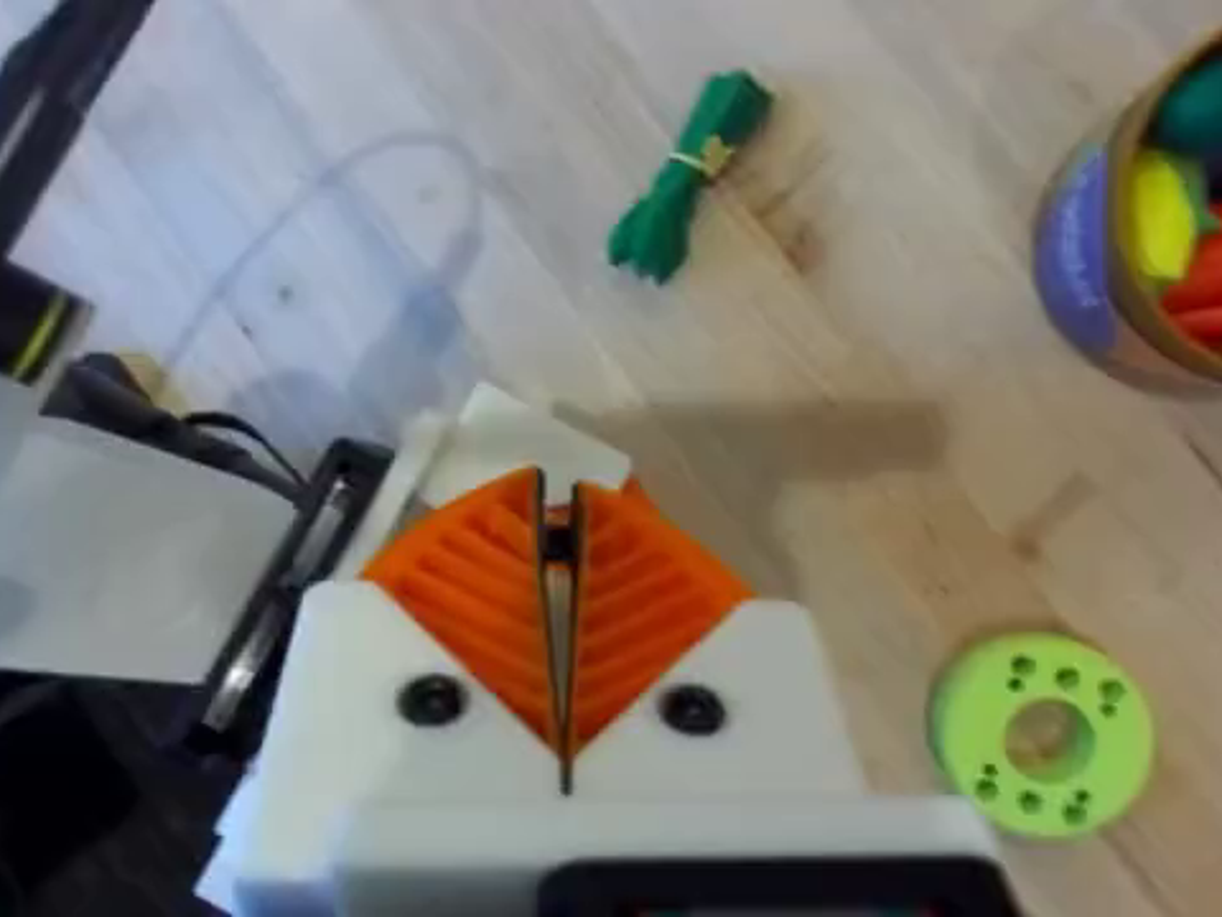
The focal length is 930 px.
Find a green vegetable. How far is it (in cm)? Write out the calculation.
Position in the image: (691, 177)
Opposite edges: (632, 270), (752, 78)
Apparent span = sqrt((752 - 632)^2 + (270 - 78)^2) = 226 px
Real span: about 9.7 cm
Depth = focal length * real span / apparent span = 930 * 9.7 / 226 = 39.9 cm
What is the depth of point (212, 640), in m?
0.257
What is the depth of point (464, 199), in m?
0.446
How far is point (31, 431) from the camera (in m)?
0.198
